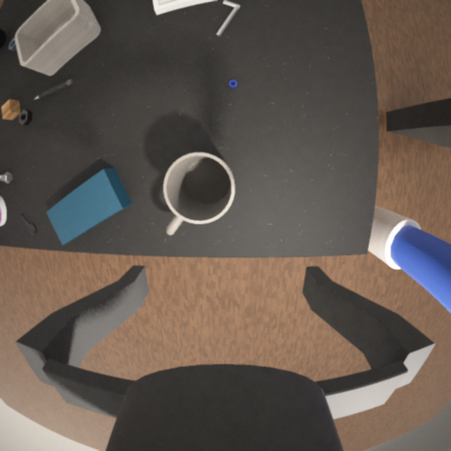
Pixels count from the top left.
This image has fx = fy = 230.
Query: Please find the distance between the pen and the gripper's fingertips. (in cm) No need to be exact.
Result: ~40cm
Query: Camera-to-mug range, in cm? No need to be exact.
Result: ~31cm
Query: To line the hand up with the hex key at pixel (229, 17), how far left or right, and how far up or down, in cm? No need to be exact.
Result: right by 0cm, then up by 29cm
Query: tcp to the hex key at pixel (229, 17) along the approach axis, how far
(in cm) No need to be exact.
Result: ~20cm
Query: In which direction and by how much should the end effector translate sideways to align with the bin at pixel (60, 40), in cm? No need to be exact.
Result: left by 24cm
Query: Compute the x-y correction (tool frame, no approach) needed to point the gripper at the spot at pixel (297, 40). (in cm) No need to be exact.
Result: right by 10cm, then up by 25cm
Query: Report the distance the block at pixel (88, 204) lies ahead of the fingertips along the gripper's heading. (in cm) No need to be exact.
Result: ~17cm
